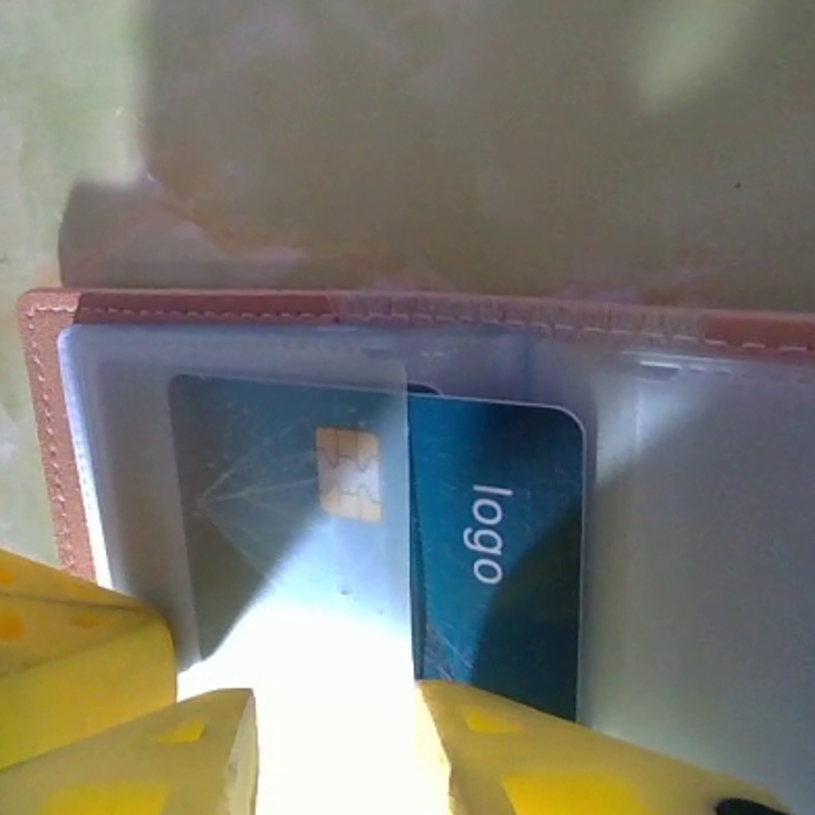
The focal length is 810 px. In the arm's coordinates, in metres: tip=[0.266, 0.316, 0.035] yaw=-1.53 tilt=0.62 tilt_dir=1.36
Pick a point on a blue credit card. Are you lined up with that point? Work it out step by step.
Blue credit card: at (294, 468)
Spot straight below the gripper: (388, 670)
Error right in the image ≈ -0.013 m
Error up in the image ≈ 0.025 m
Image right, in the arm's axes = (cos(yaw), sin(yaw)) = (cos(-1.53), sin(-1.53)) = (0.041, -0.999)
Image up, in the arm's axes = (-sin(yaw), cos(yaw)) = (0.999, 0.041)
Move = error right × image right + error up × image up = -0.013 × (0.041, -0.999) + 0.025 × (0.999, 0.041) = (0.024, 0.014) m
Goal = tip + move = (0.266, 0.316) + (0.024, 0.014) = (0.290, 0.330) m
Length of the move = √(0.024² + 0.014²) = 0.028 m
Lined up (within 0.02 m)? 0.028 ≥ 0.02, so no
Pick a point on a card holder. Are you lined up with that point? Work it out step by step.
Card holder: at (782, 591)
Spot straight below the gripper: (388, 670)
Error right in the image ≈ 0.041 m
Error up in the image ≈ 0.019 m
Image right, in the arm's axes = (cos(yaw), sin(yaw)) = (cos(-1.53), sin(-1.53)) = (0.041, -0.999)
Image up, in the arm's axes = (-sin(yaw), cos(yaw)) = (0.999, 0.041)
Move = error right × image right + error up × image up = 0.041 × (0.041, -0.999) + 0.019 × (0.999, 0.041) = (0.021, -0.040) m
Goal = tip + move = (0.266, 0.316) + (0.021, -0.040) = (0.287, 0.276) m
Length of the move = √(0.021² + (-0.040)²) = 0.045 m
Lined up (within 0.02 m)? 0.045 ≥ 0.02, so no
